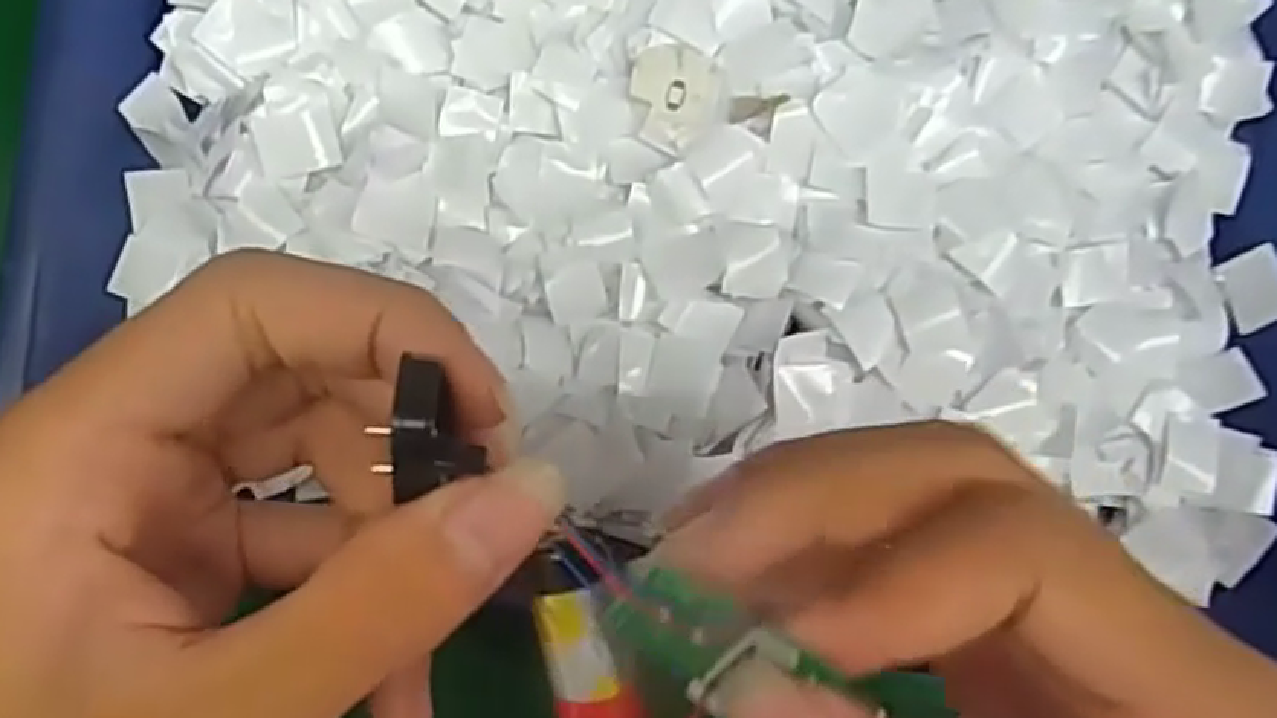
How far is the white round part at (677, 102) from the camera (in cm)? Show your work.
Edge pixels: (675, 43), (675, 148)
Real span ≈ 2.7 cm
Span in the image = 148 - 43 = 105 px
Focal length ≈ 1070 px
Distance from the camera = focal length · real span / span in the image = 1070 · 2.7 / 105 = 27.5 cm
